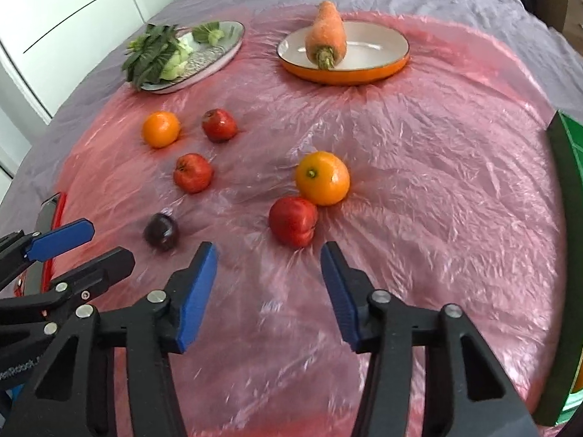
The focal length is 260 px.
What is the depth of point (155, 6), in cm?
105.2
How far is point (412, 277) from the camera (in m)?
0.12
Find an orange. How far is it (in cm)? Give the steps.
Position in the image: (321, 174)
Edges: (310, 153), (334, 203)
Span in the image = √((334 − 310)² + (203 − 153)²) = 55 px
Actual span ≈ 3.6 cm
Depth = focal length × actual span ÷ span in the image = 260 × 3.6 ÷ 55 = 17.0 cm
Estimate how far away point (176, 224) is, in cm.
18.6
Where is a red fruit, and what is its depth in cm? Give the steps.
Position in the image: (293, 216)
Edges: (286, 244), (298, 197)
Span in the image = √((298 − 286)² + (244 − 197)²) = 49 px
Actual span ≈ 3.1 cm
Depth = focal length × actual span ÷ span in the image = 260 × 3.1 ÷ 49 = 16.4 cm
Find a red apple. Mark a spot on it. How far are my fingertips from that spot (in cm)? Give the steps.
Where the fingertips would meet: at (270, 251), depth ≈ 12.9 cm
Red apple: at (219, 126), depth ≈ 22.5 cm
Ahead = object depth − fingertip depth = 22.5 − 12.9 = 9.6 cm
Right of the fingertips ≈ -4.5 cm
Down from the fingertips ≈ -8.6 cm
Straight-line distance = √(ahead² + right² + down²) = √(9.6² + (-4.5)² + (-8.6)²) = 13.7 cm
